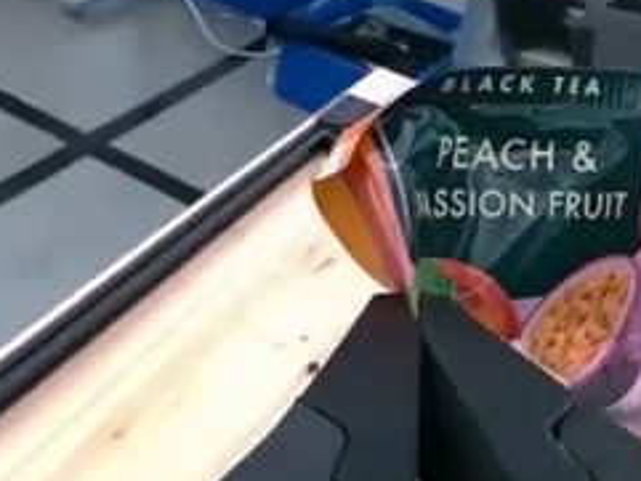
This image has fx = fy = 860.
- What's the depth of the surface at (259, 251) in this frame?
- 67.7 cm
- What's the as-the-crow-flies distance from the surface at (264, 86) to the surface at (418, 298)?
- 253.7 cm
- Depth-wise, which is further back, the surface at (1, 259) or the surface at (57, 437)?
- the surface at (1, 259)
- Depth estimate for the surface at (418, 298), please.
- 10.6 cm
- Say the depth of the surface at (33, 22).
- 272.4 cm
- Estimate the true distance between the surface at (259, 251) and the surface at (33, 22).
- 233.2 cm
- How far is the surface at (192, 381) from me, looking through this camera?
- 56.9 cm
